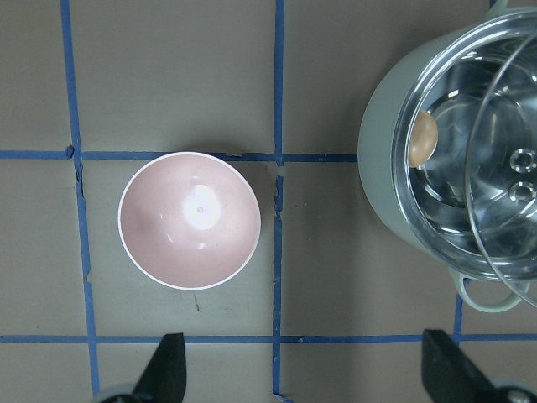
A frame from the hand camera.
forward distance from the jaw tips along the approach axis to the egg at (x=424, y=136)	25 centimeters
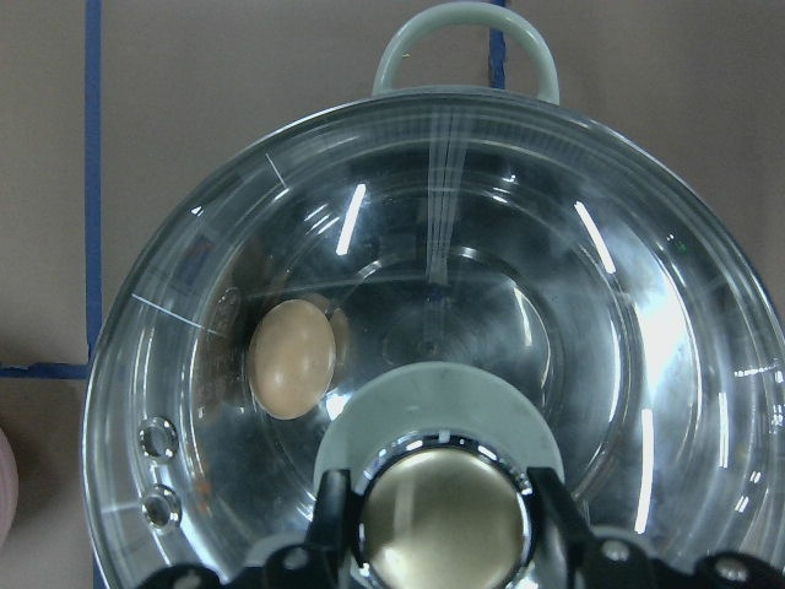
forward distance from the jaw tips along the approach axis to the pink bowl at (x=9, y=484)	15 centimeters
